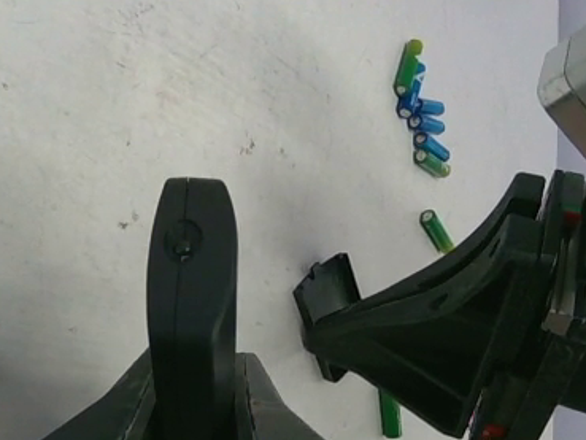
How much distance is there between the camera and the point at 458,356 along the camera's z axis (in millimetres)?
251

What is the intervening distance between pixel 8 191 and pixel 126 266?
1.94 inches

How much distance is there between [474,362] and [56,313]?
15.9 centimetres

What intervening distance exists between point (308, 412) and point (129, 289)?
0.13 metres

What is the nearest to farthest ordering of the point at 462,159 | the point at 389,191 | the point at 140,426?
the point at 140,426 → the point at 389,191 → the point at 462,159

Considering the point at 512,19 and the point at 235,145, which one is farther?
the point at 512,19

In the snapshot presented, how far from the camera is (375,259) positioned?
1.226 feet

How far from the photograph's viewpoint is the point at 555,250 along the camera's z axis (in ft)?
0.69

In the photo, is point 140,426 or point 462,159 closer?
point 140,426

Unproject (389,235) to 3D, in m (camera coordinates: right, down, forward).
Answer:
(0.058, 0.010, 0.391)

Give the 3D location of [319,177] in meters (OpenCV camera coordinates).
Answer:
(0.013, -0.021, 0.326)

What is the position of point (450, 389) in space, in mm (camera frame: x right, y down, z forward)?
(65, 70, 259)

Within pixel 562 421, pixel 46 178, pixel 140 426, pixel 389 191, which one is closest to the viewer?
pixel 140 426

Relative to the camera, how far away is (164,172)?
0.23 meters

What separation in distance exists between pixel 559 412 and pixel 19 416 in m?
0.75

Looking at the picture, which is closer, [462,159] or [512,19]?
[462,159]

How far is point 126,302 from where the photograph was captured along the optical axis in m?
0.21

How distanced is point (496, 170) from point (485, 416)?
0.39 m

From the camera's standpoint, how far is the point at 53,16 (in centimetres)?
19.3

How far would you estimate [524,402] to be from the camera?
0.746ft

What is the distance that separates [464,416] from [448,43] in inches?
13.10

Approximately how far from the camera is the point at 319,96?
33.2cm

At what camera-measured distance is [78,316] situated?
189mm
